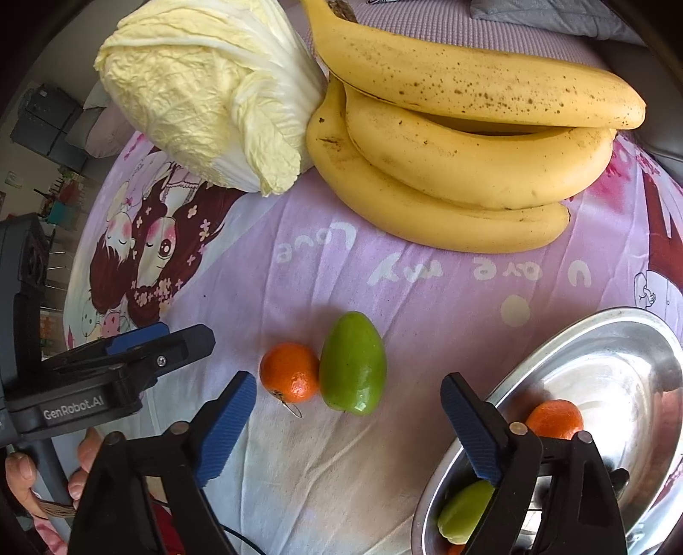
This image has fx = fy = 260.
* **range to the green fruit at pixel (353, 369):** 12.9 cm
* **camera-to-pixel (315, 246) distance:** 16.9 cm
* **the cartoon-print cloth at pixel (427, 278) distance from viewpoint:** 15.2 cm
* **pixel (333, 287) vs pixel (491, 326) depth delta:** 2.9 cm
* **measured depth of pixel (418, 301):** 15.1 cm
